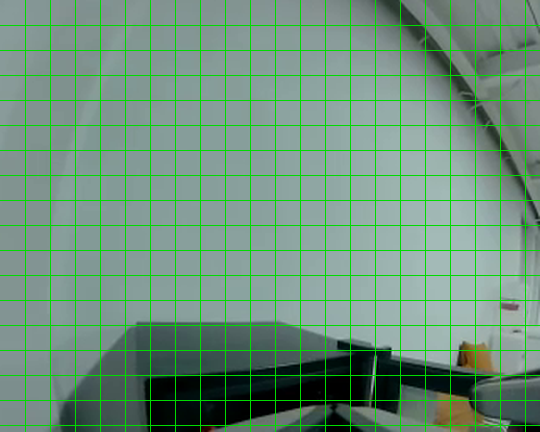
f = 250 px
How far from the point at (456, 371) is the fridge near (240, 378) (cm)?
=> 32.3
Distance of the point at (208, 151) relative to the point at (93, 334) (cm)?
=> 50.6
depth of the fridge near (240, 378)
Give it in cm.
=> 27.4
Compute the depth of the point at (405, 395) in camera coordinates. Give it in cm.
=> 31.8
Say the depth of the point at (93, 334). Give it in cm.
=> 48.1
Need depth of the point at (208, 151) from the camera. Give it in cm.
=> 68.2
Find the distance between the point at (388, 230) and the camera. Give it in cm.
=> 97.9
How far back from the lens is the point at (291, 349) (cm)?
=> 38.0
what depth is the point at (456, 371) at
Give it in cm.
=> 26.6
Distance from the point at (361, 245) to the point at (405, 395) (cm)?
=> 61.7
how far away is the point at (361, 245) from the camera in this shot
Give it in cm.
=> 89.0
